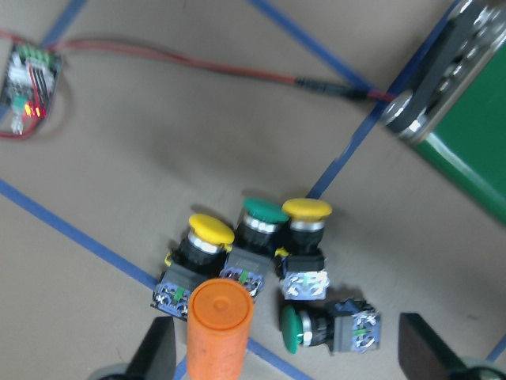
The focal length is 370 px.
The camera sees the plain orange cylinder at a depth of 252 mm.
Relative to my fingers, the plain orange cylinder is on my left.
